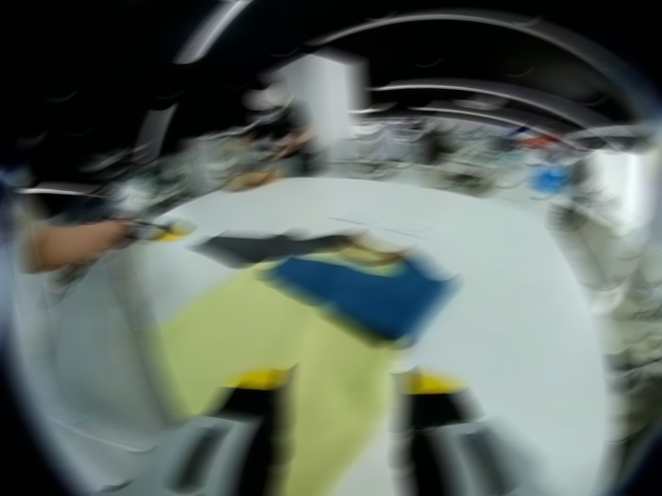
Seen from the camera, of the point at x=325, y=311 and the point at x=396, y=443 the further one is the point at x=325, y=311.
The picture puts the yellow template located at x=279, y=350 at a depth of 24.2 centimeters.
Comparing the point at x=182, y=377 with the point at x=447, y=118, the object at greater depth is the point at x=447, y=118.
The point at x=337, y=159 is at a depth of 283.2 centimeters.
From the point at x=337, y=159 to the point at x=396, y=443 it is 317.2 centimeters.
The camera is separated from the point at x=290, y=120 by 141.8 centimeters.
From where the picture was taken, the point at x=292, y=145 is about 148.7 centimeters away.
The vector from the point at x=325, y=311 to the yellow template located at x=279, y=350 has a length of 8.3 centimeters.
